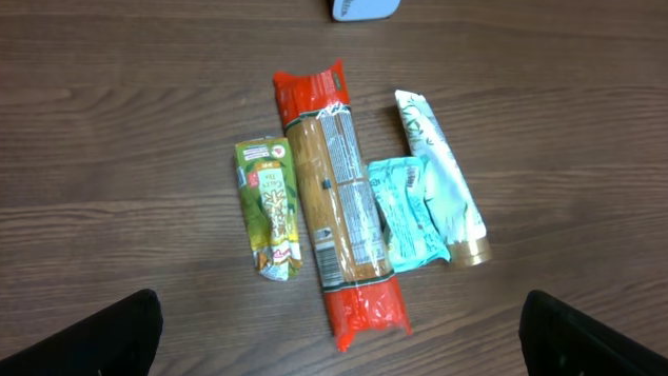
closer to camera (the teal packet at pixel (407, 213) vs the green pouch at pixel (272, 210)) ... The green pouch.
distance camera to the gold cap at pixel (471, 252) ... 36.9 cm.
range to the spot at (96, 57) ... 37.1 cm.
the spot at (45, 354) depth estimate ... 6.3 cm.
